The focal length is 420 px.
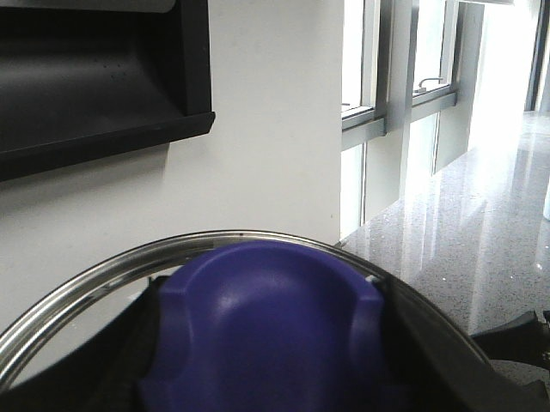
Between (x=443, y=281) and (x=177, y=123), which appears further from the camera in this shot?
(x=443, y=281)

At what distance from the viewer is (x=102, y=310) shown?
3.43 inches

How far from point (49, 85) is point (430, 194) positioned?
0.913m

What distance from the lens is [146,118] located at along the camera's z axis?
1.264 feet

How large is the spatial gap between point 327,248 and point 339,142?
0.603m

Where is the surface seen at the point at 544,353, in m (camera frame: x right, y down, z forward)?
(0.250, 0.153, 0.397)

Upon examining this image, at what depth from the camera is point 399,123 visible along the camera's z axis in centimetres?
159.4

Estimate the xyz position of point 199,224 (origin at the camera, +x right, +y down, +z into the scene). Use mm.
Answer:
(-97, 46, 543)

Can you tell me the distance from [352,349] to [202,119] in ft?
1.157

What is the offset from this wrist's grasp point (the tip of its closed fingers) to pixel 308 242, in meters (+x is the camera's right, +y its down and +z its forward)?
(0.015, -0.008, 0.078)

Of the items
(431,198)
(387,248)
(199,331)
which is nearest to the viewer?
(199,331)

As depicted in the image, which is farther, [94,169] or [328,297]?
[94,169]

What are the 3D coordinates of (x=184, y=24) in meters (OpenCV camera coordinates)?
(-0.082, -0.148, 0.384)

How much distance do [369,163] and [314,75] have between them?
1071mm

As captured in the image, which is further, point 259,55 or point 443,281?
point 443,281

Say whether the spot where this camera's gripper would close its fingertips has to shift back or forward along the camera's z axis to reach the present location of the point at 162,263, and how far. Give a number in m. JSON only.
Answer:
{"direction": "forward", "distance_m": 0.058}

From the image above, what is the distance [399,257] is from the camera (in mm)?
777

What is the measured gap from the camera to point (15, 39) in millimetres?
320

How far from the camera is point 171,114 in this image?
0.405 metres

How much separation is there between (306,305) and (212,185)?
44.8 cm

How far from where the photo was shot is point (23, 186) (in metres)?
0.369

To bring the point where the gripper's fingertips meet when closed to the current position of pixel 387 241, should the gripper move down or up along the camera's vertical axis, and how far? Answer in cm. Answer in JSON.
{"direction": "down", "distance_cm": 7.1}

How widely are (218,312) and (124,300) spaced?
0.078ft

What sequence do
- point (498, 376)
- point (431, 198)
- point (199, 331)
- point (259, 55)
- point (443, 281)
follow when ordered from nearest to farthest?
1. point (498, 376)
2. point (199, 331)
3. point (259, 55)
4. point (443, 281)
5. point (431, 198)

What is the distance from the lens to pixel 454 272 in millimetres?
727

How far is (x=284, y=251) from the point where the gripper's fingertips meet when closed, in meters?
0.016

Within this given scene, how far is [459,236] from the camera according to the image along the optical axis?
843 mm
